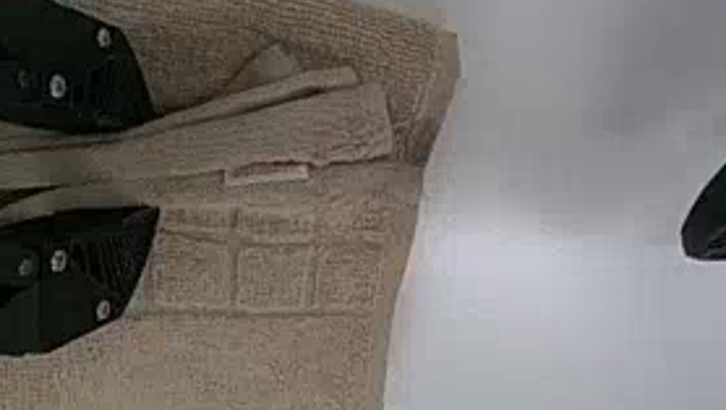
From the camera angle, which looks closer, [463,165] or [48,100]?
[48,100]

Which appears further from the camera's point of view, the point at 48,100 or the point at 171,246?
the point at 171,246

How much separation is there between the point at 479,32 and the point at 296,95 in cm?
7.7

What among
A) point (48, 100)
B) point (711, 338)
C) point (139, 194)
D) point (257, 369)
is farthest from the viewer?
point (711, 338)

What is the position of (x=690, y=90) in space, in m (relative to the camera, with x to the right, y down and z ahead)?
(0.147, -0.052, 0.253)

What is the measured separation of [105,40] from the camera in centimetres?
17.2

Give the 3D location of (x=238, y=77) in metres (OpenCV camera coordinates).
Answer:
(-0.047, -0.048, 0.210)

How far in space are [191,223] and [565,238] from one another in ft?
0.593

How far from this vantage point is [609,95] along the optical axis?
0.807 ft

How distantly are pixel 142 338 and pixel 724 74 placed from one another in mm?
274

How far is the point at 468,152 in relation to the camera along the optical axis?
25.1 centimetres

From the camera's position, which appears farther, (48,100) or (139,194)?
(139,194)

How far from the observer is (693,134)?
0.874 feet

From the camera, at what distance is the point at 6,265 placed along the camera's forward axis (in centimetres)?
14.4

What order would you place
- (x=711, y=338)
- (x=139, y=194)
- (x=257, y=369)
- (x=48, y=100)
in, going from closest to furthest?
(x=48, y=100) → (x=139, y=194) → (x=257, y=369) → (x=711, y=338)

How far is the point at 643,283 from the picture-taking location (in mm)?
315

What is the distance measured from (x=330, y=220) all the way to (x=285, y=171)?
1.14 inches

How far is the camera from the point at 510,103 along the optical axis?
0.240m

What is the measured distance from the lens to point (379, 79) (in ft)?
0.722

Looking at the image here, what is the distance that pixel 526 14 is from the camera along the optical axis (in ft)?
0.721

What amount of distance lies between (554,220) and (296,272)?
131 mm

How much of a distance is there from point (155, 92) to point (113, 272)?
0.240 ft

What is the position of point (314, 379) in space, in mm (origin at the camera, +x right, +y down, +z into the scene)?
(-22, 77, 255)
